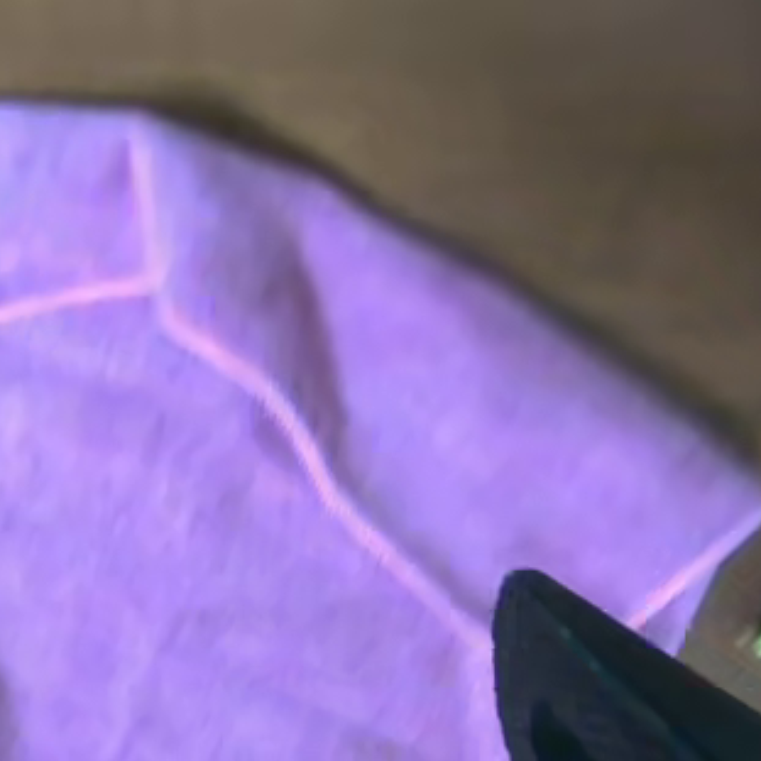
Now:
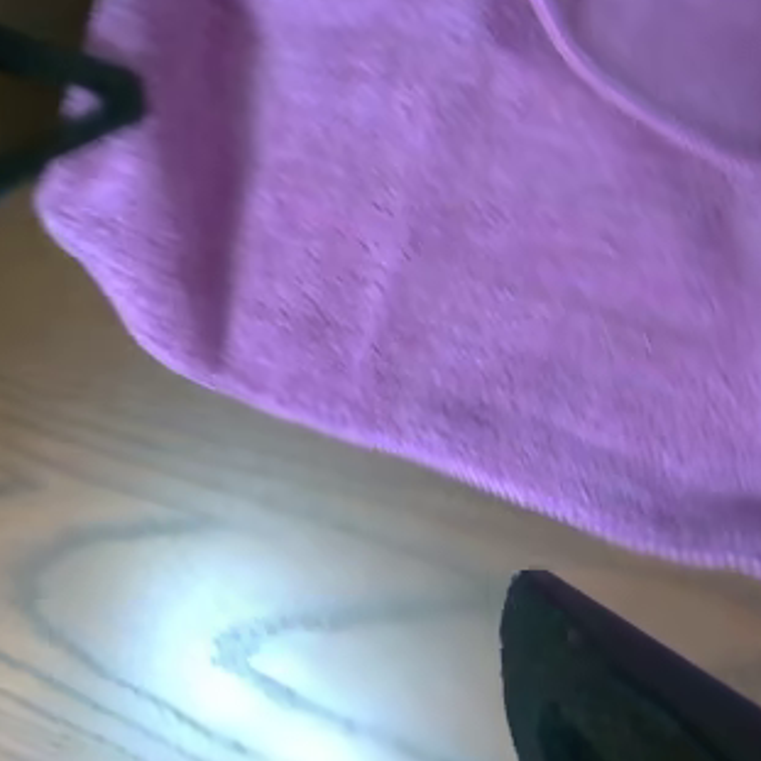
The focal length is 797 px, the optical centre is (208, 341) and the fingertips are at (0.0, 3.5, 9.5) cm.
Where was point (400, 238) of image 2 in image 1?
[155, 631]
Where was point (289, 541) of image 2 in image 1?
out of view
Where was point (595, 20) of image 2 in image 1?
[356, 449]
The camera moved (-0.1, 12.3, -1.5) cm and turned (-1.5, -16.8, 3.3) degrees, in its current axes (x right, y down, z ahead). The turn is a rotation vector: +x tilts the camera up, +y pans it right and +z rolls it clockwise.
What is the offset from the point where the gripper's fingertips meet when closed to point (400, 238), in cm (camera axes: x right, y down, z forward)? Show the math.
Same point in image 1: (155, 631)
Lens distortion: small
With the camera's turn undone = (155, 631) rotated by (1.5, 16.8, -3.3) degrees = (408, 611)
Disparity in y = 611 - 238 = 373 px
Pixels from centre = 611 - 341 = 270 px
Depth = (focal length × move down - pixels from centre × move ahead) / disparity = (797 × 12.3 - 270 × (-1.5)) / 373 = (9803.1 - (-405)) / 373 = 10208.1 / 373 = 27.4 cm
Right of the camera = (x - centre x) × depth / focal length = (400 - 208) × 27.4 / 797 = 6.6 cm
Down from the camera = (y - centre y) × depth / focal length = (238 - 341) × 27.4 / 797 = -3.5 cm
From the fingertips = (right, down, depth) - fingertips = (6.6, -3.5, 27.4) - (0.0, 3.5, 9.5) = (6.6, -7.0, 17.9) cm
Between the fingers? no
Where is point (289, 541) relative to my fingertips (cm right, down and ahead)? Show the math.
Same point in image 1: out of view, so can't triangulate
Depth ≈ 28.4 cm
Right of the camera = (x - centre x) × depth / focal length = (289 - 208) × 28.4 / 797 = 2.9 cm
Down from the camera = (y - centre y) × depth / focal length = (541 - 341) × 28.4 / 797 = 7.1 cm
From the fingertips = (right, down, depth) - fingertips = (2.9, 7.1, 28.4) - (0.0, 3.5, 9.5) = (2.9, 3.6, 18.9) cm
Between the fingers? no
